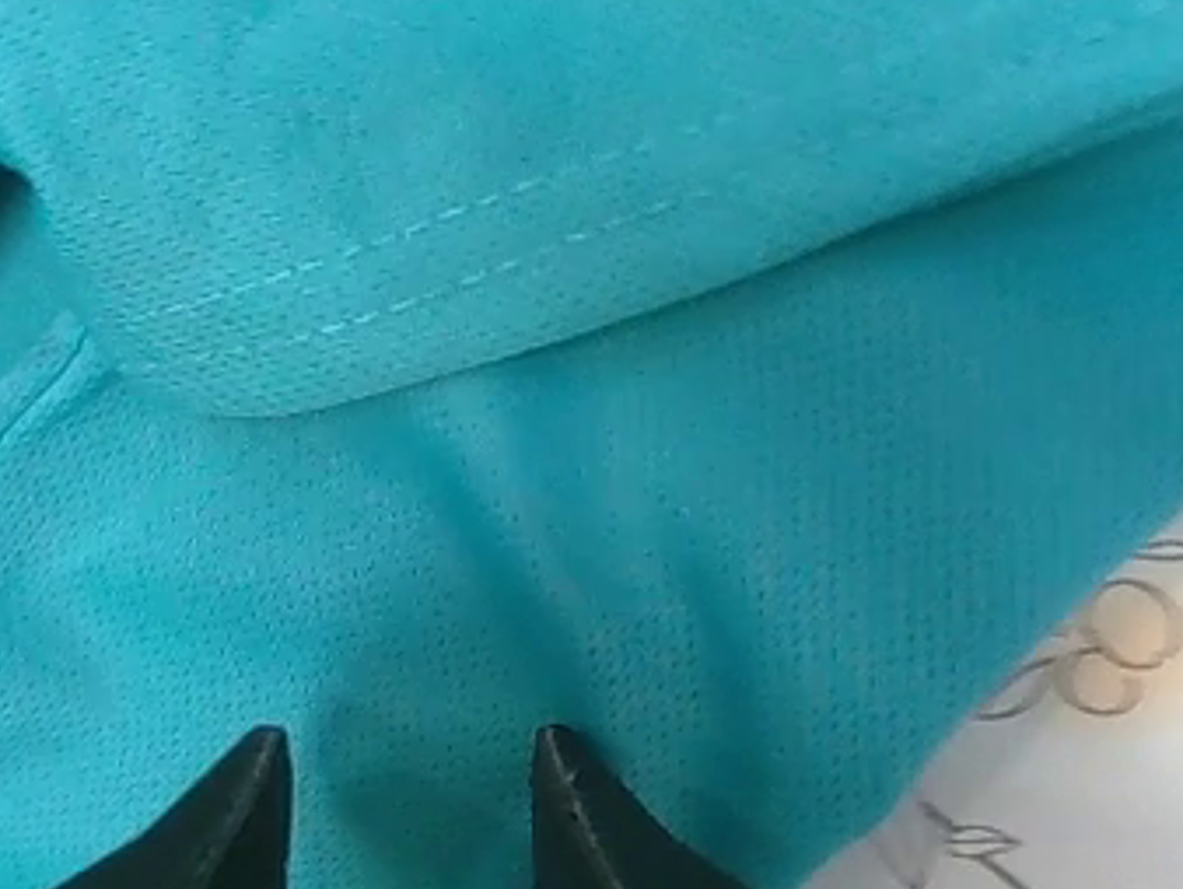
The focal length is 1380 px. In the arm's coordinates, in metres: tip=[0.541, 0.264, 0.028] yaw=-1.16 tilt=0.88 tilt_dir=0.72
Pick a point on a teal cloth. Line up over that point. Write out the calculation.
Teal cloth: at (19, 264)
Going straight down, the gripper lands at: (408, 755)
Error right in the picture ~ -0.051 m
Error up in the picture ~ 0.057 m
Picture right, in the arm's axes = (cos(yaw), sin(yaw)) = (cos(-1.16), sin(-1.16)) = (0.399, -0.917)
Picture up, in the arm's axes = (-sin(yaw), cos(yaw)) = (0.917, 0.399)
Move = error right * picture right + error up * picture up = -0.051 * (0.399, -0.917) + 0.057 * (0.917, 0.399) = (0.032, 0.070) m
Target = tip + move = (0.541, 0.264) + (0.032, 0.070) = (0.573, 0.334) m
Distance to move = sqrt(0.032**2 + 0.070**2) = 0.077 m
Lined up before moving (within 0.02 m)? 0.077 >= 0.02, so no
